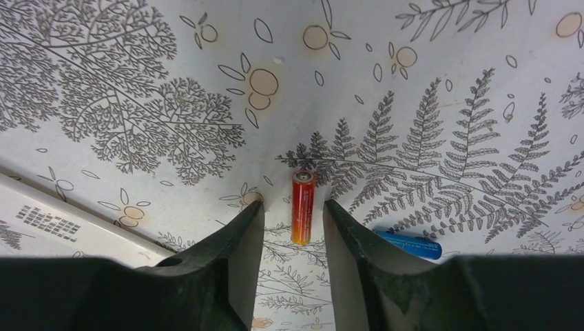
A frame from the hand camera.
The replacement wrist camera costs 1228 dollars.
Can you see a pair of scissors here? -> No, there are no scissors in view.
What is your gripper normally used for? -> It is normally used for grasping, holding and moving objects.
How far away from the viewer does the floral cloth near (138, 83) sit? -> Around 10.7 cm.
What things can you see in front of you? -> I can see a small red-orange cylinder, a blue cylinder, a white strip and my dark gripper fingers over a white surface printed with ferns and flowers.
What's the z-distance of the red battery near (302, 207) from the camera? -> Around 14.4 cm.
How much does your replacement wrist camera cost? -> 1228 dollars.
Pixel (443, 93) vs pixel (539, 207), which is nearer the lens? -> Pixel (443, 93).
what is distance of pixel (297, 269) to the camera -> Around 18.6 cm.
